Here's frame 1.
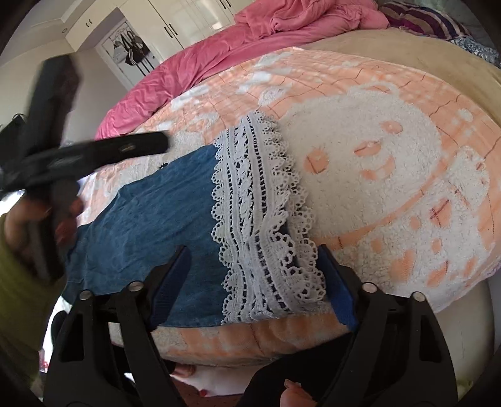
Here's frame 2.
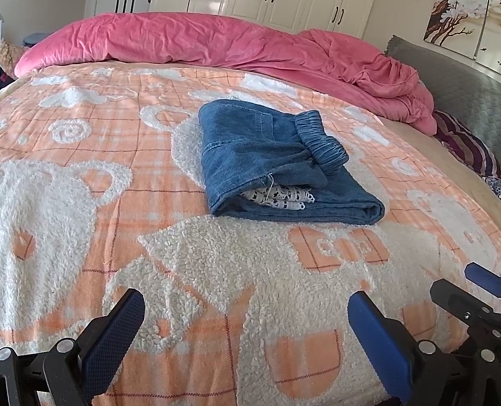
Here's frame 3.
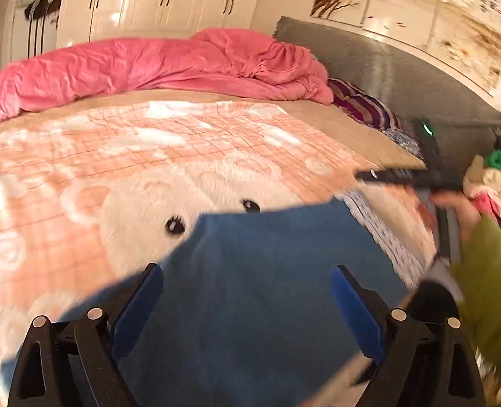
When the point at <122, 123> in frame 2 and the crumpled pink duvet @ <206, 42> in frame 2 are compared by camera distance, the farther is the crumpled pink duvet @ <206, 42> in frame 2.
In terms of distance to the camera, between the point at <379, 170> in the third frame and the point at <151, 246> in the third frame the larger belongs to the point at <379, 170> in the third frame.
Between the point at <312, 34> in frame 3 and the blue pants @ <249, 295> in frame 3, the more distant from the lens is the point at <312, 34> in frame 3.
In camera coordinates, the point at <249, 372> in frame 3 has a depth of 6.0 in.
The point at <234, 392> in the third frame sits 5.3 in from the camera.
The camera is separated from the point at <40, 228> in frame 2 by 5.8 in.
